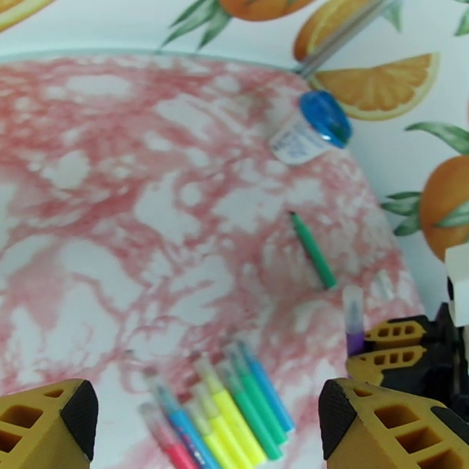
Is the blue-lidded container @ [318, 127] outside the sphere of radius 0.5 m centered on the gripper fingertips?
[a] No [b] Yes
a
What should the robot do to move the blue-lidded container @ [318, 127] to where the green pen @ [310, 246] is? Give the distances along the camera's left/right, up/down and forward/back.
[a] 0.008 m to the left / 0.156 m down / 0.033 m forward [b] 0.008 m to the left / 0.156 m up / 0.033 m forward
a
